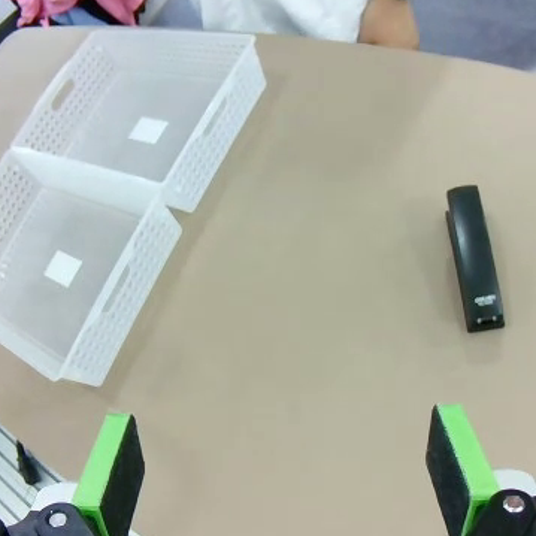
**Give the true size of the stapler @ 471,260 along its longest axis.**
5 in.

